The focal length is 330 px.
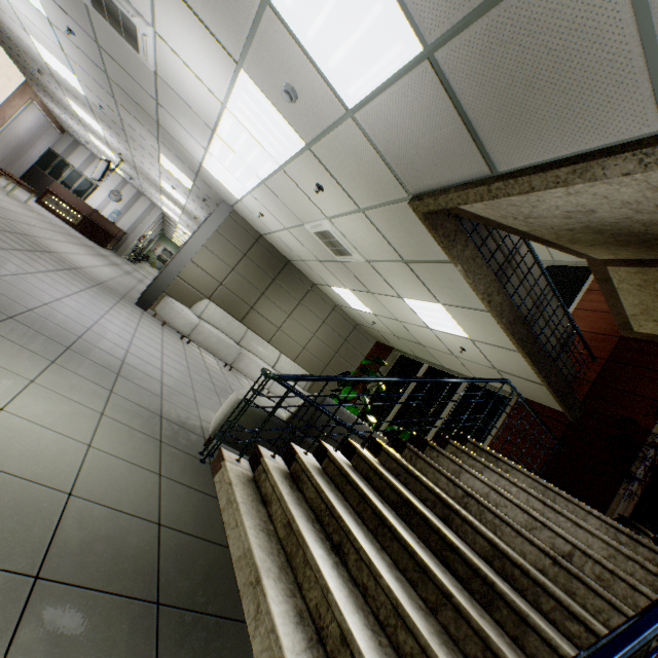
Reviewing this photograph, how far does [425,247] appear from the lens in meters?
4.10

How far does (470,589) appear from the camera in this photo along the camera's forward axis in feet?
6.88

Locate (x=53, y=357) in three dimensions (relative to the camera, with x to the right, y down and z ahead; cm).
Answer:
(-238, 24, 285)

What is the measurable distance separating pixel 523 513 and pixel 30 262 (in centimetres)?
707

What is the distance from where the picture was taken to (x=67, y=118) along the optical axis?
1238cm

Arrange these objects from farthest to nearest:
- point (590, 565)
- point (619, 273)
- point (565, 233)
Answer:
point (619, 273) > point (565, 233) > point (590, 565)

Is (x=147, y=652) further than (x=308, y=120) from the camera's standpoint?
No

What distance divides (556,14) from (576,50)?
197 millimetres

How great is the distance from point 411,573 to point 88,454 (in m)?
2.17

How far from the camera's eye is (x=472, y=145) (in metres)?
2.47

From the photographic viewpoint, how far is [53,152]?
15125 mm

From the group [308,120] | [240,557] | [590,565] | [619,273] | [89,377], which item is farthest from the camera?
[619,273]

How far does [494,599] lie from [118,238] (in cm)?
1869

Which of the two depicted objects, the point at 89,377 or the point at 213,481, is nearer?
the point at 213,481

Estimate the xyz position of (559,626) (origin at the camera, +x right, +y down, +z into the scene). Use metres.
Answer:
(1.36, 1.75, 1.94)

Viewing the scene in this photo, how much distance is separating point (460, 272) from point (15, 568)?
414cm

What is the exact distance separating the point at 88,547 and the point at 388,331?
7.95m

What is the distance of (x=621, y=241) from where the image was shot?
3697mm

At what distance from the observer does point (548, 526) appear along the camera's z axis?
8.82 ft

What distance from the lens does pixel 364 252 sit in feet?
17.8

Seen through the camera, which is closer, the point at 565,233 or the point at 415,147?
the point at 415,147

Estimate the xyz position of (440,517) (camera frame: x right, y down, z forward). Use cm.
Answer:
(94, 159, 277)

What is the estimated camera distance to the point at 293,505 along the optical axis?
8.06 ft
